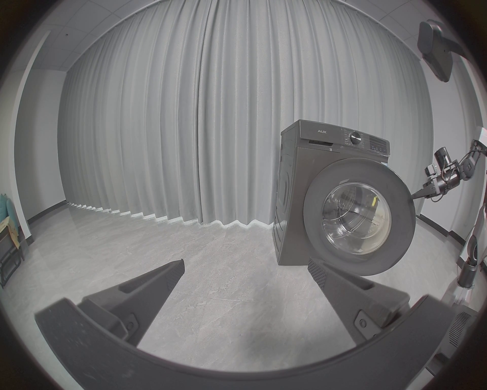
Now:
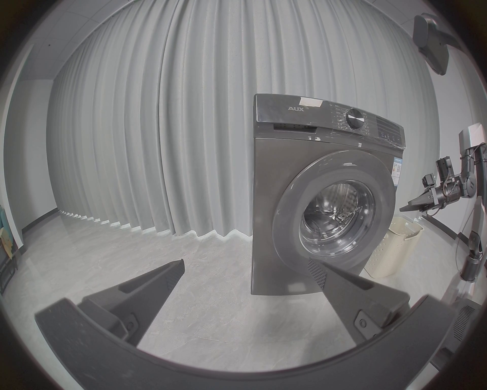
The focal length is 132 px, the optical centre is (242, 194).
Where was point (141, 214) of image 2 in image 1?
[169, 205]
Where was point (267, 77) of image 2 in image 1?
[290, 95]
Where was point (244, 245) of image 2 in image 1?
[264, 231]
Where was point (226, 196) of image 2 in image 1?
[251, 190]
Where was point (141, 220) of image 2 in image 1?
[168, 211]
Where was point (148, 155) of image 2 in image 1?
[183, 151]
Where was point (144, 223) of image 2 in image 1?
[171, 213]
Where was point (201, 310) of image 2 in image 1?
[240, 280]
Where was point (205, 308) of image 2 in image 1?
[243, 278]
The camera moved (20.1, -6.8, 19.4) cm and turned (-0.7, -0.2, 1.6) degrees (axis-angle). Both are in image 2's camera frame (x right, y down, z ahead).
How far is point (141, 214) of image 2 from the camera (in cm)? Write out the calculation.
Same point in image 1: (169, 205)
Lens distortion: too large to triangulate
Depth ≈ 100.6 cm
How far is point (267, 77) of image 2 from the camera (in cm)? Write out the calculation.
Same point in image 1: (290, 95)
Lens distortion: too large to triangulate
Depth ≈ 65.5 cm
